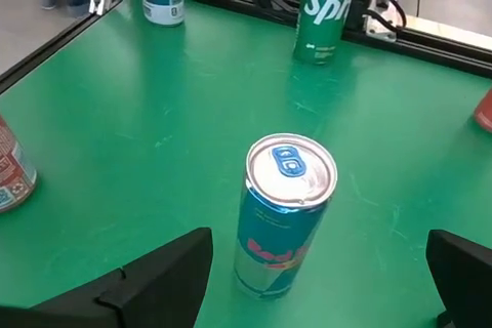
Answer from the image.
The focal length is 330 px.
> In this wrist-cam shot, is the slim blue can right of the fingers? Answer in JSON.
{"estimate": false}
> 9 cm forward along the gripper axis — would that still leave it short of the slim blue can? Answer in JSON.
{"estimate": false}
